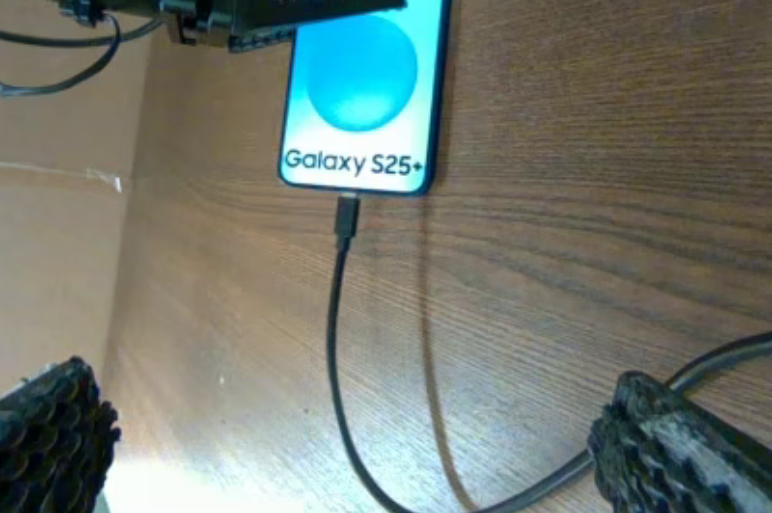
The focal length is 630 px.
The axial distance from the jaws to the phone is 8 inches.
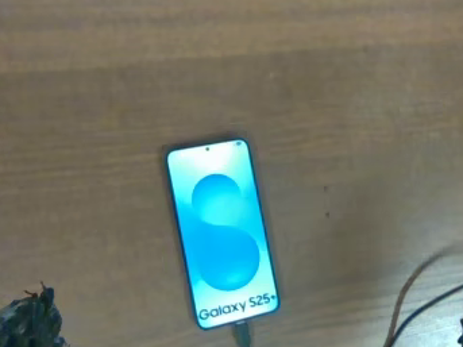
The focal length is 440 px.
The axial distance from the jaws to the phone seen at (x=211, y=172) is 11 inches.
